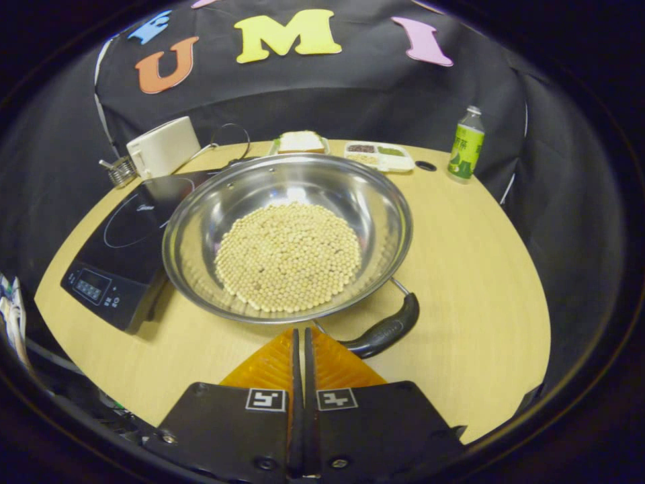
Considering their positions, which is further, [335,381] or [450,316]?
[450,316]

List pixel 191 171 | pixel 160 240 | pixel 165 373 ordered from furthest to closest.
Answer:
pixel 191 171 → pixel 160 240 → pixel 165 373

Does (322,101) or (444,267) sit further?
(322,101)

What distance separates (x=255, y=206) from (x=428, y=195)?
31.7 centimetres

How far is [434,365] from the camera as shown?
168mm

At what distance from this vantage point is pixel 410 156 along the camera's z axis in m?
0.476

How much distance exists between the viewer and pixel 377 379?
8.2 cm

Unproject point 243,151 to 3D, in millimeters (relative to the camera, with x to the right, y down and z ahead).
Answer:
(-227, -308, 563)

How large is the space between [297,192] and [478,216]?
337 mm

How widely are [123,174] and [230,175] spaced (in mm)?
536

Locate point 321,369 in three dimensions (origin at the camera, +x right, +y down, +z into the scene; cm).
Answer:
(0.1, 7.3, 9.2)

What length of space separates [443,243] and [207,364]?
353mm

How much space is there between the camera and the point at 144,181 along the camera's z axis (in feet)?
1.178

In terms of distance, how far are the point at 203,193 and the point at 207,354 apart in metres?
0.237

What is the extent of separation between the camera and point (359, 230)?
10.65 inches

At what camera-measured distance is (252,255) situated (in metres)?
0.250

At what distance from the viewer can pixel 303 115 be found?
0.629 metres

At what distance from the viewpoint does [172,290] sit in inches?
9.12

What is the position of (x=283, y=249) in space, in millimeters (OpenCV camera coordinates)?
(-47, 11, 256)

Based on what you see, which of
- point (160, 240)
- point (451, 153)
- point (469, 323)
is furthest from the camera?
point (451, 153)

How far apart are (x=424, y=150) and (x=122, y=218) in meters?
0.767

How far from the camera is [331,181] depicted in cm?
30.1
